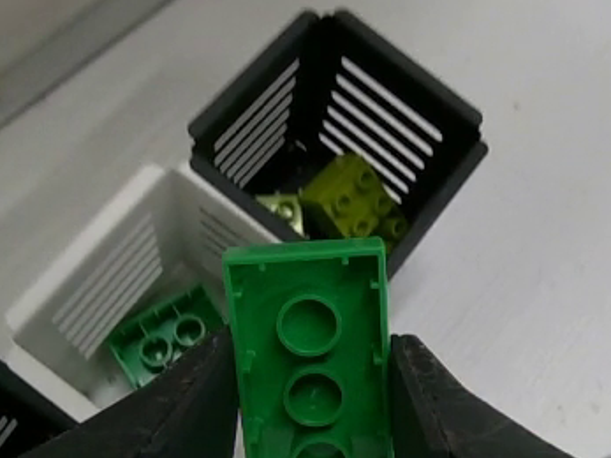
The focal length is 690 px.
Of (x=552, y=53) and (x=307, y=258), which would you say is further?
(x=552, y=53)

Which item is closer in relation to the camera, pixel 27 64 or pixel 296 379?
pixel 296 379

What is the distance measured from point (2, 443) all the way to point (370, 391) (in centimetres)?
19.7

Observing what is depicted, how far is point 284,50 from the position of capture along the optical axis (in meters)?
0.252

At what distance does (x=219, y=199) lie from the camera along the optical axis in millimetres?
230

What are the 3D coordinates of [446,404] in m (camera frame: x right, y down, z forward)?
(0.020, 0.025, 0.097)

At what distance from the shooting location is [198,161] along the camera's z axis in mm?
233

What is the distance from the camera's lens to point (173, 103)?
35.8 cm

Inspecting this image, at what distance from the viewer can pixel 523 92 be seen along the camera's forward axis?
0.386 meters

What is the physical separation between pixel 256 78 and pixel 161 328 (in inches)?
4.57

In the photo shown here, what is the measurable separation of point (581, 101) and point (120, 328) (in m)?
0.280

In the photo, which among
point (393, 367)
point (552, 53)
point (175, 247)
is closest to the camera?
point (393, 367)

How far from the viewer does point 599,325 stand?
1.131 ft

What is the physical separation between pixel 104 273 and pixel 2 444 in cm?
9.2

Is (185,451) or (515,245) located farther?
(515,245)

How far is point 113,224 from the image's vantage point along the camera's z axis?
22.2cm

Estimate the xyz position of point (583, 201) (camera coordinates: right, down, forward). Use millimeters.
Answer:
(151, -15, 368)

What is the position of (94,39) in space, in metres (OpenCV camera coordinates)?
(-0.111, -0.099, 0.376)

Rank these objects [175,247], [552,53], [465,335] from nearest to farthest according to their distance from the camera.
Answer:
[175,247] → [465,335] → [552,53]

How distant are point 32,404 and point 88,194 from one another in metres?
0.153

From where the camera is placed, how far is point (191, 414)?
0.099 m

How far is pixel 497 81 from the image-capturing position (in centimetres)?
38.7

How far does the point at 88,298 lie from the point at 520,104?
25.9 cm
